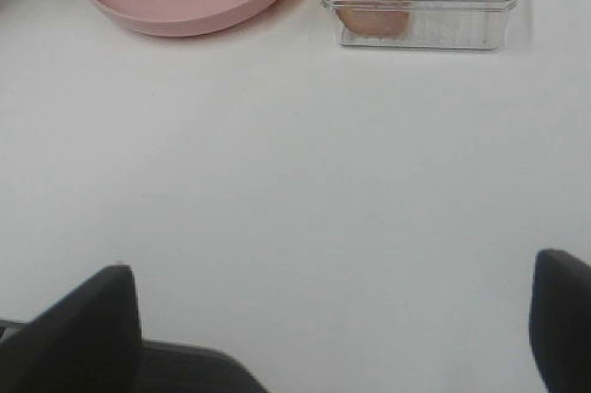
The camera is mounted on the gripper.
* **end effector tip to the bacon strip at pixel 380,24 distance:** 34 cm
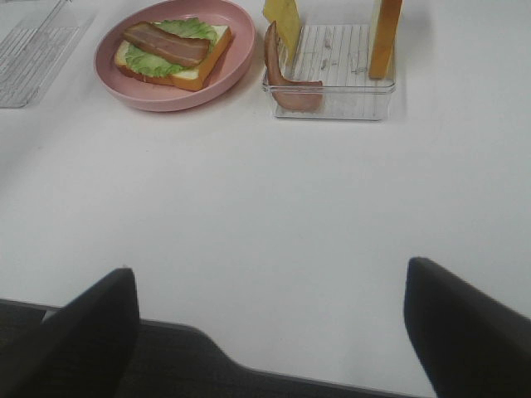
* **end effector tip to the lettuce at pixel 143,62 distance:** 44 cm
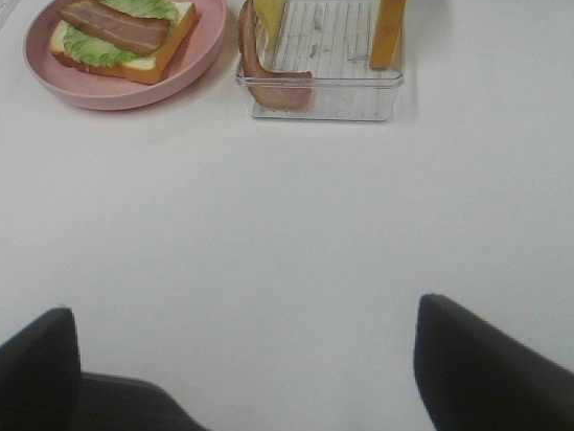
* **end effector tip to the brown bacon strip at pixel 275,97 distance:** 34 cm
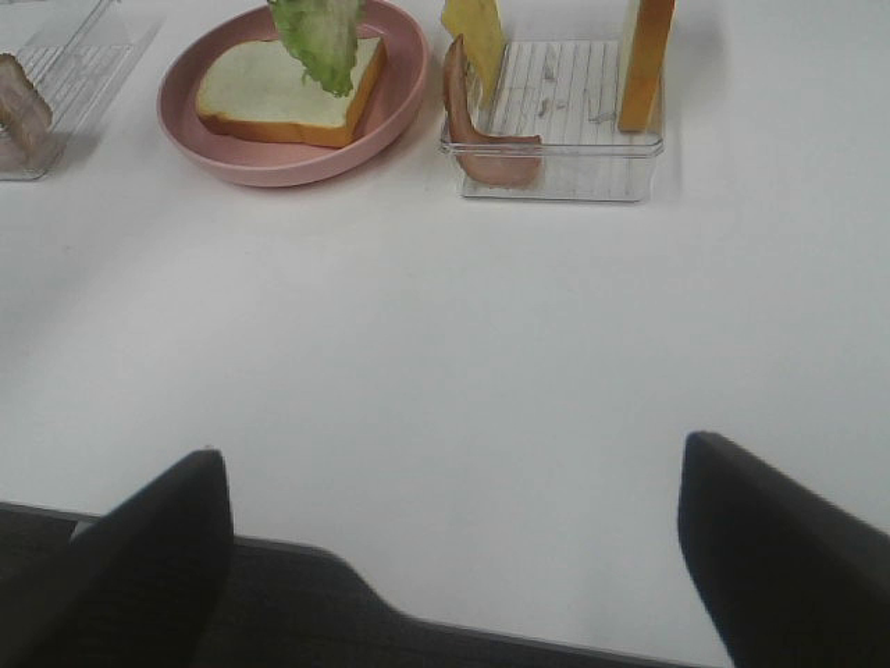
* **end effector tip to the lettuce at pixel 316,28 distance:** 40 cm
